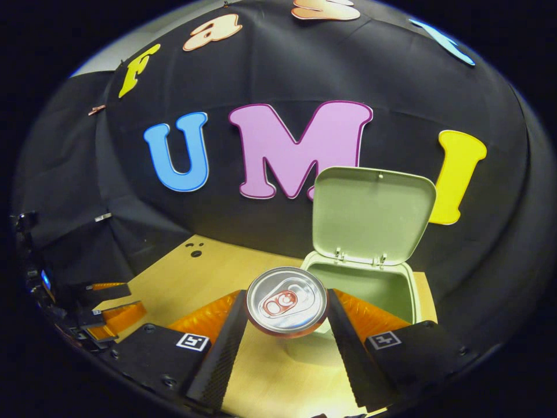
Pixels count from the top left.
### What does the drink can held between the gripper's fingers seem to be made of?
Metal, probably aluminium

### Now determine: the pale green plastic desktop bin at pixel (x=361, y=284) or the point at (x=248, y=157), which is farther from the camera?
The point at (x=248, y=157) is the farther one.

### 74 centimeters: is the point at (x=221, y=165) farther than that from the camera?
No

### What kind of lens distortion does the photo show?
Strong fisheye distortion

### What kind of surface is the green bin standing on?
It is standing on a light wood-coloured tabletop.

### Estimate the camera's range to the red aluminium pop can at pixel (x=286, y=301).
It's about 11.6 centimeters away.

